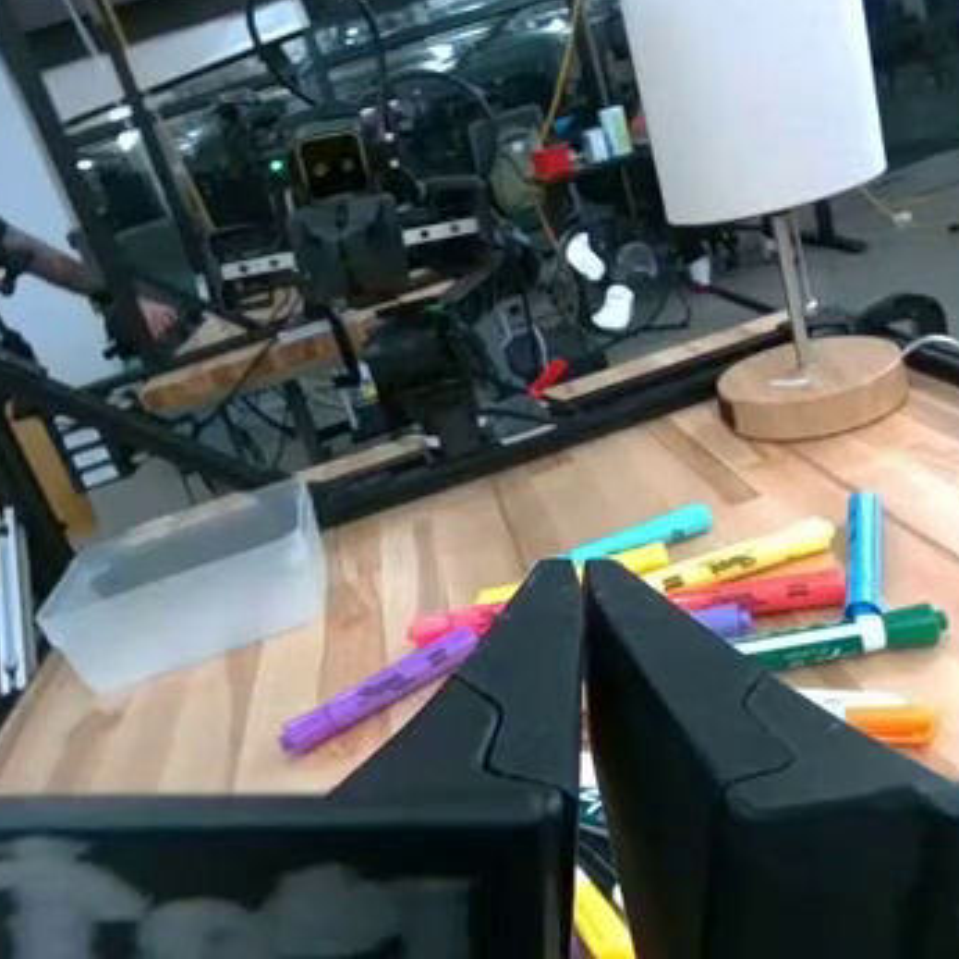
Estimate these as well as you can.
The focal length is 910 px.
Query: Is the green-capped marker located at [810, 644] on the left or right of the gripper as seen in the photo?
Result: right
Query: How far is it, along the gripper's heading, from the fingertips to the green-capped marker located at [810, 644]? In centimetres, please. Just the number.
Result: 26.8
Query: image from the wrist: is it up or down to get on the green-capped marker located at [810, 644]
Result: down
